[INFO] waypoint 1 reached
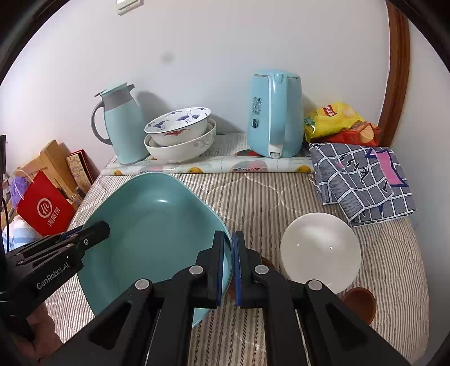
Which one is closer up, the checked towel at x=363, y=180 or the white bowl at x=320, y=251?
The white bowl

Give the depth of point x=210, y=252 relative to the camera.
9.0 centimeters

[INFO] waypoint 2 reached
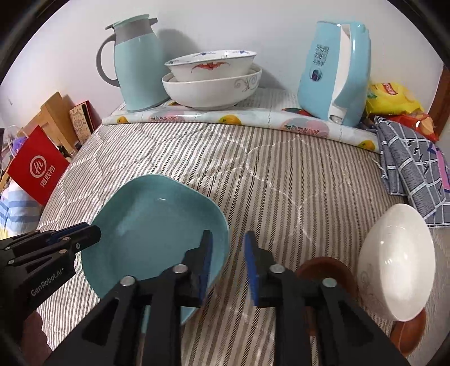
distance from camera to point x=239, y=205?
19.6 centimeters

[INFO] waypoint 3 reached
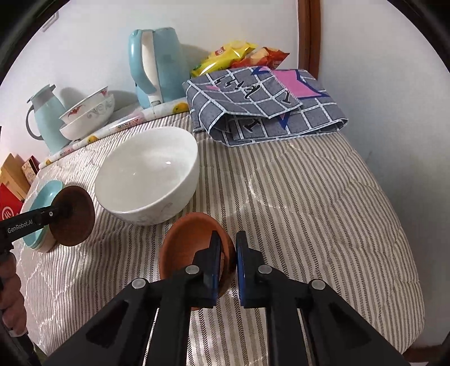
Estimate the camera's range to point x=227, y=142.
24.5 centimeters

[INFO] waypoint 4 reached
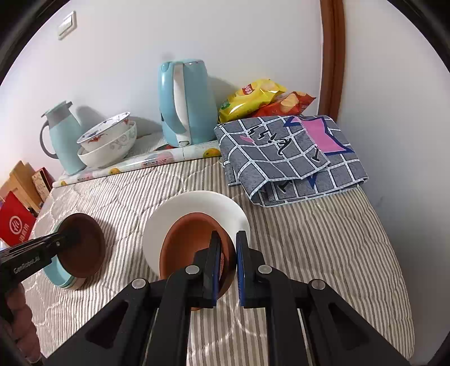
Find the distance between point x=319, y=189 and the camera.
27.4 centimeters

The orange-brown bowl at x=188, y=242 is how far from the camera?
12.6 centimeters

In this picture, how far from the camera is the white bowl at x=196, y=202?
22.2 centimeters

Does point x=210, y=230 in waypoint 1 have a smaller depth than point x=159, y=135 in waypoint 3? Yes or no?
Yes

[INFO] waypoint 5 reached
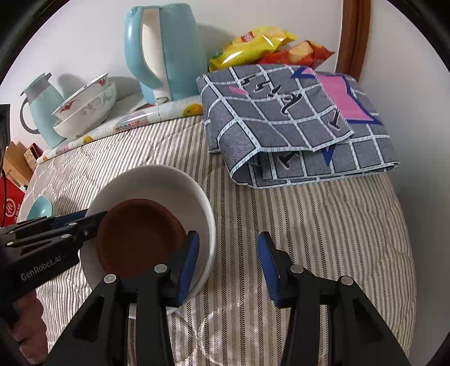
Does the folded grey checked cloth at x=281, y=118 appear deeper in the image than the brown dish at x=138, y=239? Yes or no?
Yes

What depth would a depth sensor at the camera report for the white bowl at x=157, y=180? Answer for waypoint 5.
14.1 centimeters

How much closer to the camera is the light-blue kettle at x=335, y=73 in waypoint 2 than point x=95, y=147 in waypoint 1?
40.5 centimeters

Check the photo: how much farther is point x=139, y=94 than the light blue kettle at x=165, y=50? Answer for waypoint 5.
16.5 centimeters

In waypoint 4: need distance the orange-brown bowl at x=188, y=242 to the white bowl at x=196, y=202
10.0 centimeters

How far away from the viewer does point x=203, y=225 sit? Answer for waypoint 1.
14.2 centimeters

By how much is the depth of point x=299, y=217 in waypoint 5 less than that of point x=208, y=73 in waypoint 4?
23.7 centimeters

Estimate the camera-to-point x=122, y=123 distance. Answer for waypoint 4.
35.6 centimeters

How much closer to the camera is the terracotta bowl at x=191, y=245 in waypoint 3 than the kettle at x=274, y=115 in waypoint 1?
15.6 centimeters

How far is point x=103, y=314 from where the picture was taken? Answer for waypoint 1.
4.1 centimeters

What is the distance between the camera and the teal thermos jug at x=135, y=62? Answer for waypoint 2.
25.0 centimeters

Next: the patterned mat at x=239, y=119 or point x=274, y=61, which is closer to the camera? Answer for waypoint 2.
The patterned mat at x=239, y=119

